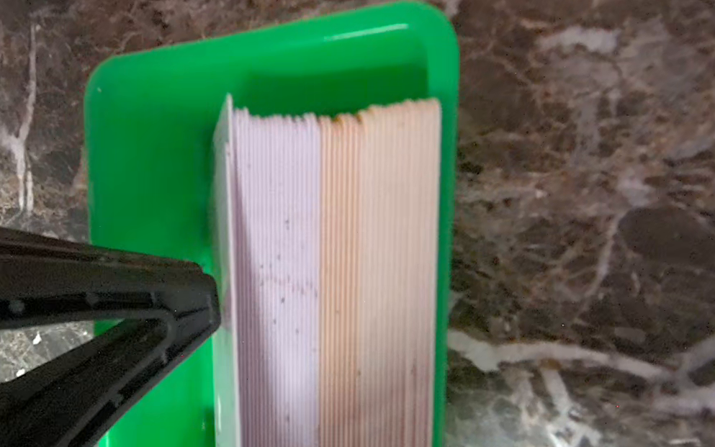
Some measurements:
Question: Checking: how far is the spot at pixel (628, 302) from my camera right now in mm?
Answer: 127

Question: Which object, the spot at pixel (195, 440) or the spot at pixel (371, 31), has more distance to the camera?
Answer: spot at pixel (195, 440)

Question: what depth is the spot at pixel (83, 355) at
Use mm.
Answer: 110

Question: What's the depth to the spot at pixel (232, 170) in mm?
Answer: 105

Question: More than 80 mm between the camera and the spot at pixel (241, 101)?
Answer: Yes

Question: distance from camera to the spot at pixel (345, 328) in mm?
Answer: 98

